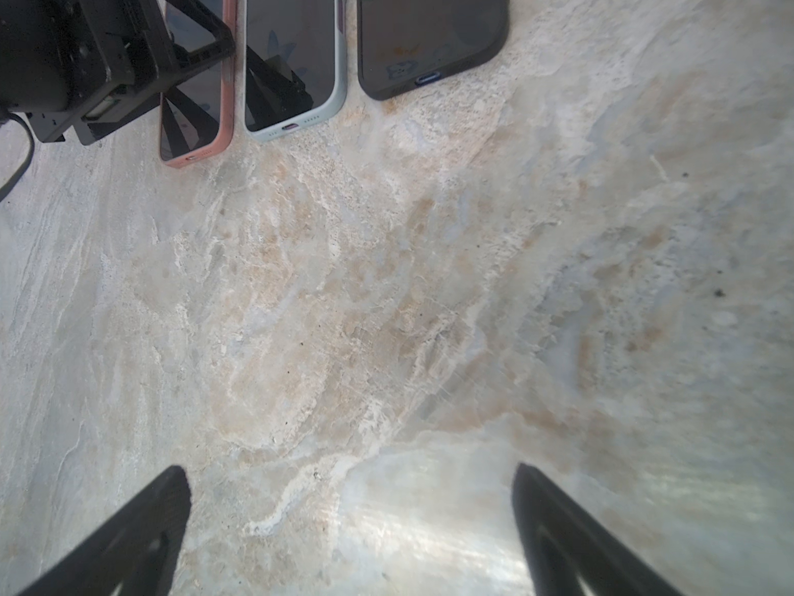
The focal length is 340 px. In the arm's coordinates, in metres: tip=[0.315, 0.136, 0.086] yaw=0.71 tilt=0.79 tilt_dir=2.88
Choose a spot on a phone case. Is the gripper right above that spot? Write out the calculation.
Phone case: at (327, 109)
Spot straight below the gripper: (427, 430)
Gap right in the picture ~ -0.047 m
Gap up in the picture ~ 0.160 m
Picture right, in the arm's axes = (cos(yaw), sin(yaw)) = (cos(0.71), sin(0.71)) = (0.758, 0.652)
Picture up, in the arm's axes = (-sin(yaw), cos(yaw)) = (-0.652, 0.758)
Move = gap right * picture right + gap up * picture up = -0.047 * (0.758, 0.652) + 0.160 * (-0.652, 0.758) = (-0.140, 0.091) m
Target = tip + move = (0.315, 0.136) + (-0.140, 0.091) = (0.175, 0.227) m
Distance to move = sqrt((-0.140)**2 + 0.091**2) = 0.167 m
Lined up (within 0.02 m)? 0.167 >= 0.02, so no
